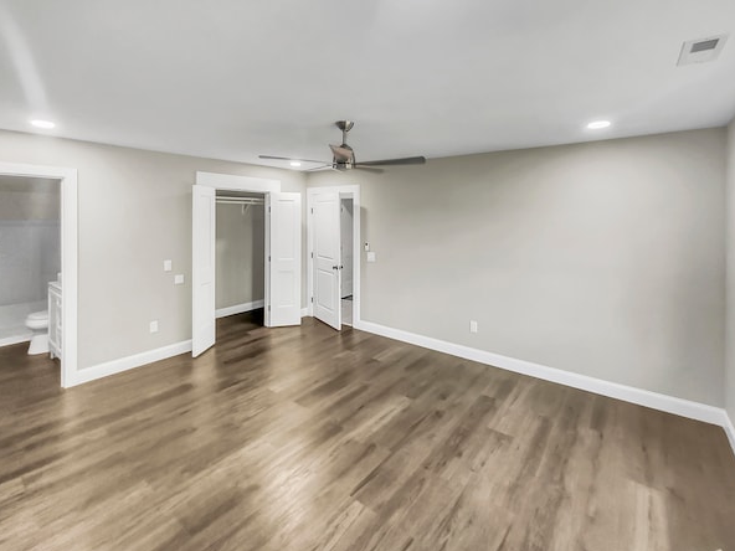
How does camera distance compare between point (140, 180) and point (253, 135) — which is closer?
point (253, 135)

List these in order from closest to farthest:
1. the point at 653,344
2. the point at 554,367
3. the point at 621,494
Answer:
the point at 621,494 < the point at 653,344 < the point at 554,367

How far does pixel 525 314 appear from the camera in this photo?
3.96 metres

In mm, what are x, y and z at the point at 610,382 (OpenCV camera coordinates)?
(2431, 1069, 3466)

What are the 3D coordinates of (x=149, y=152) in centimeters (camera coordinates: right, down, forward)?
(-257, -147, 407)

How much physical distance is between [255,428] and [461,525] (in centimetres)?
172

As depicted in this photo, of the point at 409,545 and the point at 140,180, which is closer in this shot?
the point at 409,545

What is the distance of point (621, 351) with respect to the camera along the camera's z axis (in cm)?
338

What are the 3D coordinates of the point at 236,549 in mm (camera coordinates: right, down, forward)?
(-673, 1407, 1819)

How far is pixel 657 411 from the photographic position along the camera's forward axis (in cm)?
320

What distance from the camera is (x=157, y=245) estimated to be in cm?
423

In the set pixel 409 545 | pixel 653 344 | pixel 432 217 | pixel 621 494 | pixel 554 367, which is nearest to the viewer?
pixel 409 545

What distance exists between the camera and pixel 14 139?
320cm

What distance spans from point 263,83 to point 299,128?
97 centimetres

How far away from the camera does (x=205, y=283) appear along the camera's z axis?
4.48 m

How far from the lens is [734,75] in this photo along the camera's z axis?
1.92 meters

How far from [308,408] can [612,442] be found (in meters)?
2.52

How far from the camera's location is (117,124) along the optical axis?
3001 mm

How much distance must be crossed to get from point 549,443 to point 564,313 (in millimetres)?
1486

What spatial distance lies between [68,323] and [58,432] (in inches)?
48.6

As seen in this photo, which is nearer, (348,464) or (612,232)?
(348,464)

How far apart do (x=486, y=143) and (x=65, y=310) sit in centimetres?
467

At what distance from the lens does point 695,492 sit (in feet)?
7.34
